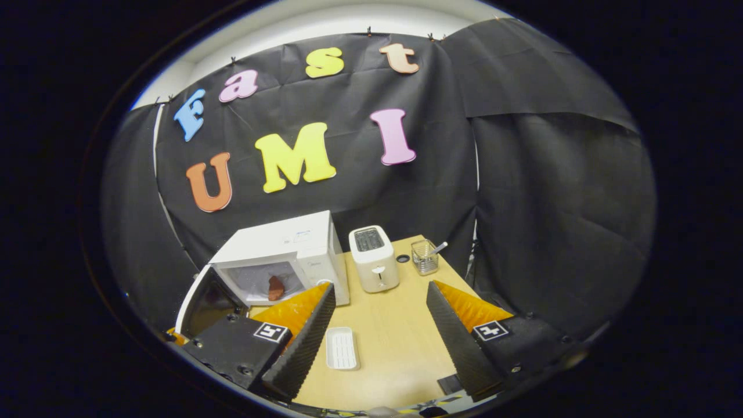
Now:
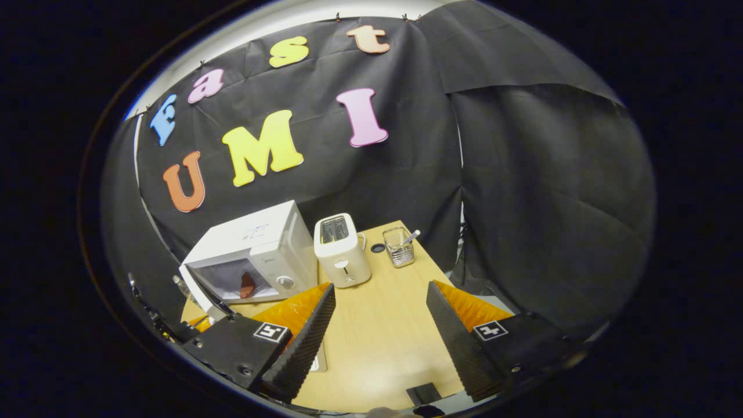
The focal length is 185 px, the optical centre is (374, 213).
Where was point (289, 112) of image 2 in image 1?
[324, 125]
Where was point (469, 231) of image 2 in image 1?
[480, 247]
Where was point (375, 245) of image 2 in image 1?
[400, 256]
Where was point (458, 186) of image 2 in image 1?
[473, 205]
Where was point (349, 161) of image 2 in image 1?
[379, 177]
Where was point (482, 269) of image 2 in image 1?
[490, 283]
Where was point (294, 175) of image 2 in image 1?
[325, 187]
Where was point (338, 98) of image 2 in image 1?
[371, 117]
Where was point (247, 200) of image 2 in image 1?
[276, 206]
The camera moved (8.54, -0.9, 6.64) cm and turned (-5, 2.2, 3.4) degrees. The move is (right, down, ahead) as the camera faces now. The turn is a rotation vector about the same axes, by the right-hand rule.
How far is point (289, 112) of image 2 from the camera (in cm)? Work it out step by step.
In image 1: (324, 125)
Lens distortion: too large to triangulate
Estimated depth ≈ 64.0 cm
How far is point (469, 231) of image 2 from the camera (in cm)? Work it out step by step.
In image 1: (480, 247)
Lens distortion: too large to triangulate
Estimated depth ≈ 103.4 cm
